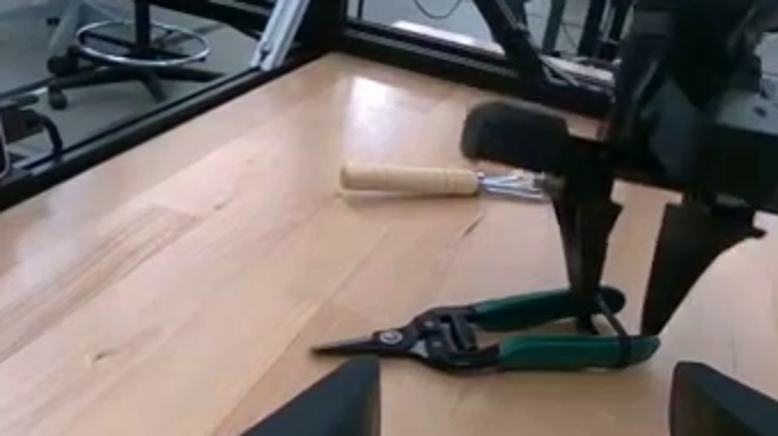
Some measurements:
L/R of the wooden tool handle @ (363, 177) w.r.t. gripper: Left.
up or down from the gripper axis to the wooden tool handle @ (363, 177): Down.
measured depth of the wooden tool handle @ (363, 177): 18.5 inches.
